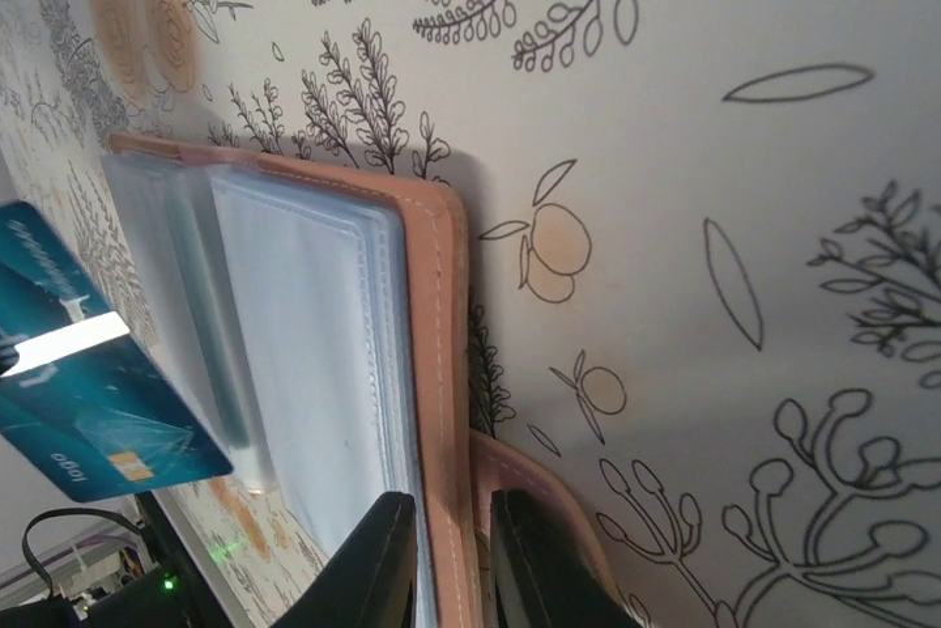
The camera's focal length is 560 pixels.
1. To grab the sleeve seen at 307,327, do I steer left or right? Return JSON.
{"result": "left"}
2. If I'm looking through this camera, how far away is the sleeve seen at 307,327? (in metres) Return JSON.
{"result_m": 0.11}
